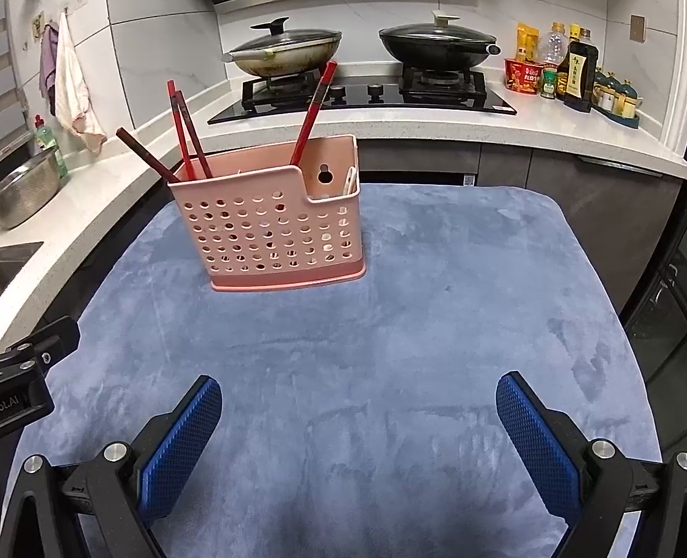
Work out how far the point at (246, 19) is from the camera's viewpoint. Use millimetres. The point at (246, 19) sits 945 mm from the camera.
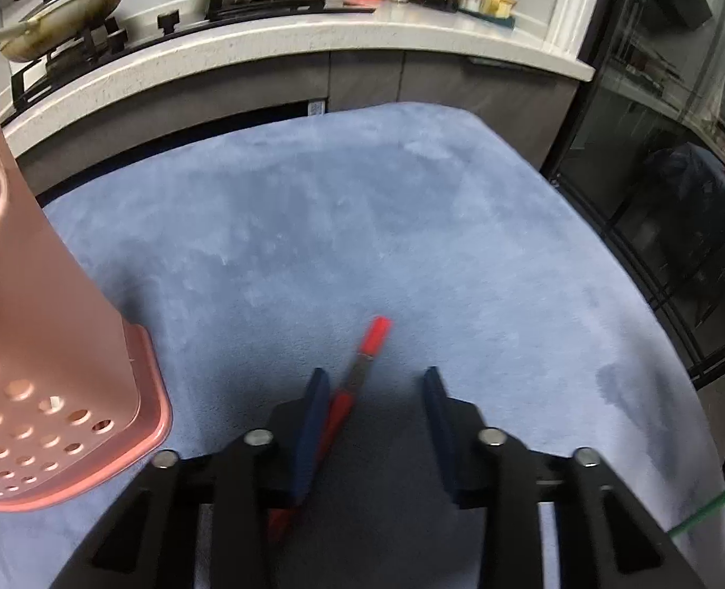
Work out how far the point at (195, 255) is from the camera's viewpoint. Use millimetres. The point at (195, 255) sits 160 mm from the camera.
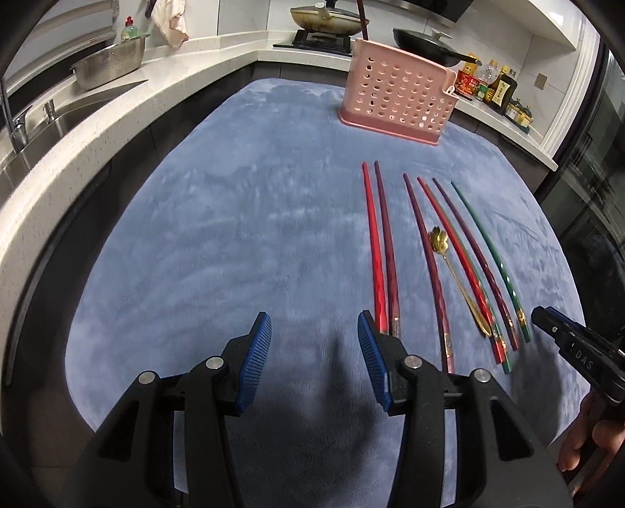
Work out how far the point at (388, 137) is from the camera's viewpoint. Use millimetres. The point at (388, 137) sits 344 mm from the camera.
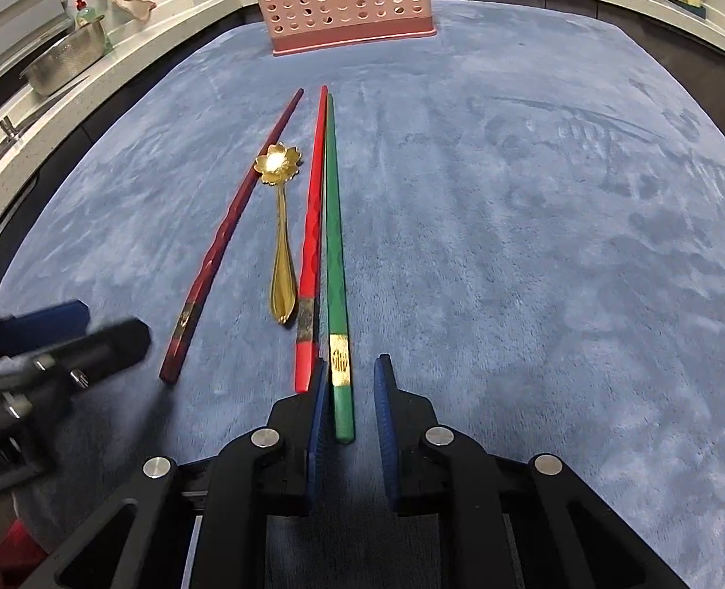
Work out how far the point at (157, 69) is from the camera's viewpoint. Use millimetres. The point at (157, 69) sits 447 mm from the camera.
